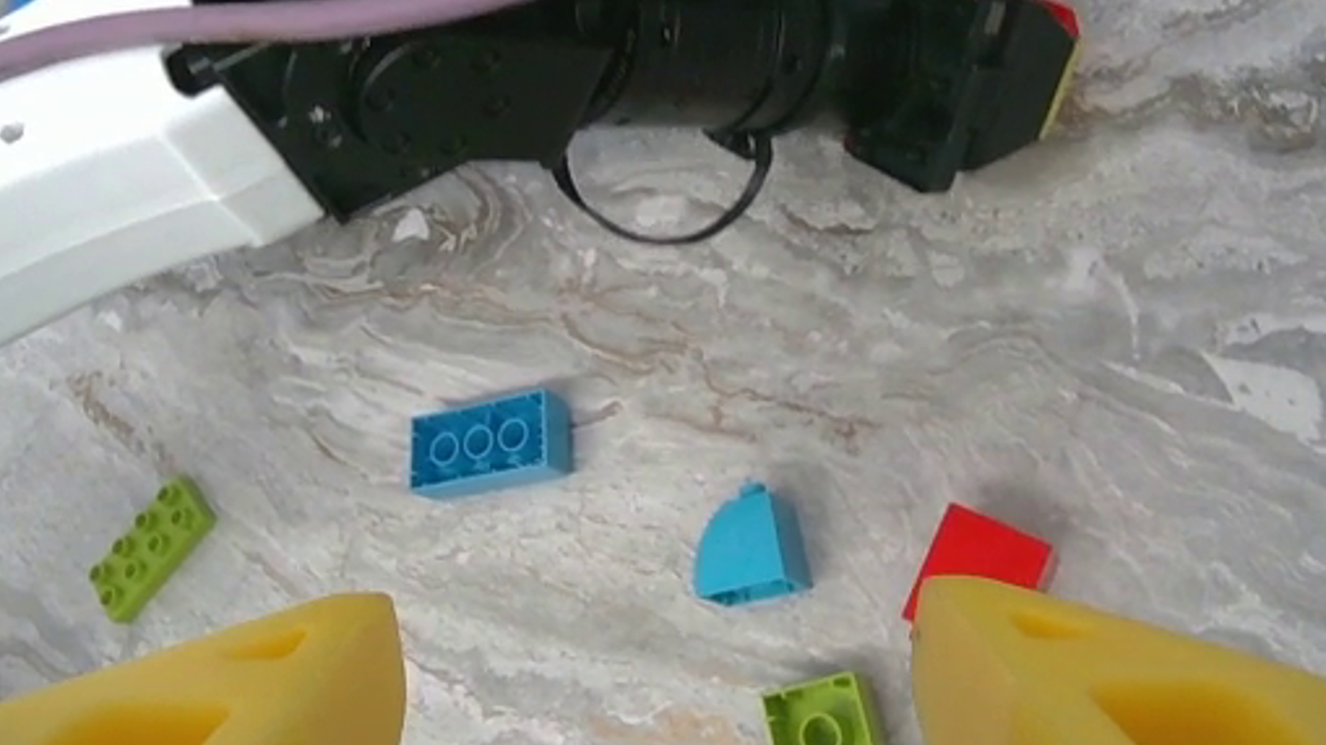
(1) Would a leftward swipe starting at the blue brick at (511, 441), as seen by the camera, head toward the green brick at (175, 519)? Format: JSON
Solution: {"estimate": "yes"}
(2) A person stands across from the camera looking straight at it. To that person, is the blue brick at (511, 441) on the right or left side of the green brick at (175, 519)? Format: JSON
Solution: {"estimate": "left"}
